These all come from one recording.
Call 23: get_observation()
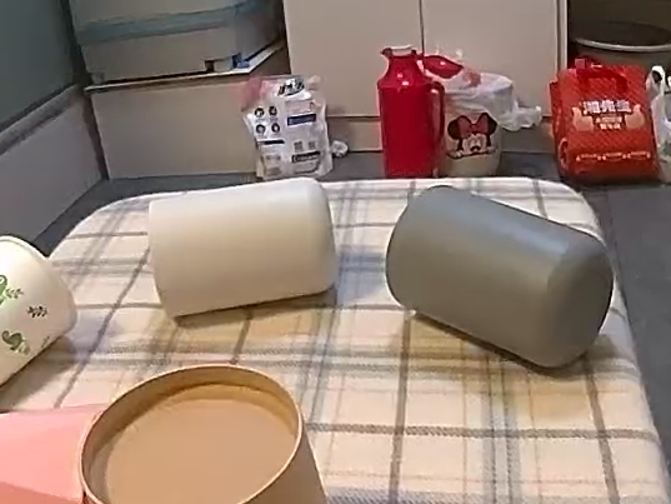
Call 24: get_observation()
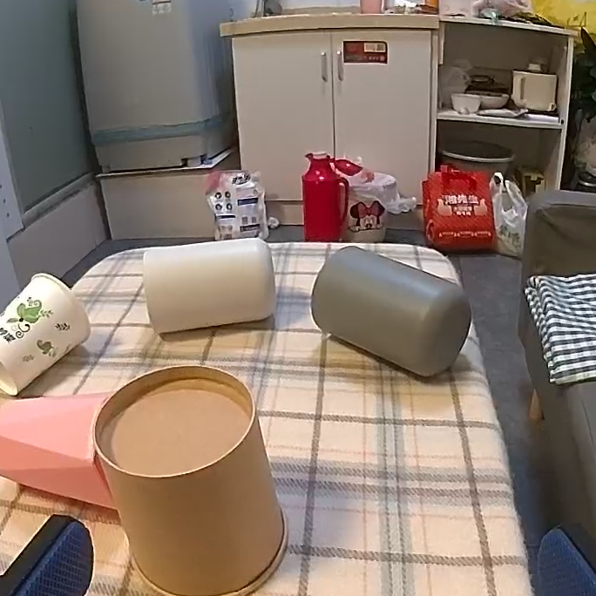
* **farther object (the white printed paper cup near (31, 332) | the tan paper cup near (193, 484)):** the white printed paper cup
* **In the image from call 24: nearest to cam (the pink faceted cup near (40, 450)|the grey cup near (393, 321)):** the pink faceted cup
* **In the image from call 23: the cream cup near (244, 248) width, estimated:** 3 inches
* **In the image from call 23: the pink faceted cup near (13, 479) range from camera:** 11 inches
